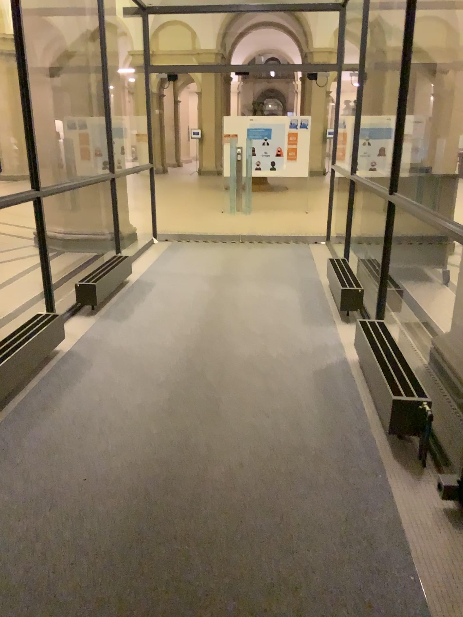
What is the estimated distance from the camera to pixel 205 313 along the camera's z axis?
4695 mm

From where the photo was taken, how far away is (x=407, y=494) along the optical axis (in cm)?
237

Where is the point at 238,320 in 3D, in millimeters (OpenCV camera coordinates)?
(73, 167, 4535)

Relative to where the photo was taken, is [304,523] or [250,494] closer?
[304,523]

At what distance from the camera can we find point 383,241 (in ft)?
12.6

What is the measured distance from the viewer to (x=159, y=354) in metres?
3.87

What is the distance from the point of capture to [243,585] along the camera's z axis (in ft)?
6.18

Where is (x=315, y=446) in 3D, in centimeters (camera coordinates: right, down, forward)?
(46, 77, 273)

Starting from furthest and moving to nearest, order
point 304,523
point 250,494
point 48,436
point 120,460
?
point 48,436 > point 120,460 > point 250,494 > point 304,523

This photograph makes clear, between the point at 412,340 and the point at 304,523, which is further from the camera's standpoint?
the point at 412,340

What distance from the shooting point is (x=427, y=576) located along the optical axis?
194 centimetres

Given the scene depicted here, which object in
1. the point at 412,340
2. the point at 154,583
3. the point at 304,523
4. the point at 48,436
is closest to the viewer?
the point at 154,583

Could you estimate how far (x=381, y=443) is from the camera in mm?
2748

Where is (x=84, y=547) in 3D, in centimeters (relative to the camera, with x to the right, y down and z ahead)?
(-58, 98, 205)

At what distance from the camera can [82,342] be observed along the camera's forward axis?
4043mm

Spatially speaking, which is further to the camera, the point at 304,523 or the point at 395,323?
the point at 395,323

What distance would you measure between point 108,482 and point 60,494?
0.72 ft

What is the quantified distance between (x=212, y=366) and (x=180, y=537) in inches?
65.1

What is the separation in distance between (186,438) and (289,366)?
3.76ft

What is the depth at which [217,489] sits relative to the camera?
2389mm

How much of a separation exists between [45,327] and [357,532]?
2.47m

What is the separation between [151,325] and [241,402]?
1.50 meters

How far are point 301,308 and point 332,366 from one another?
1218mm
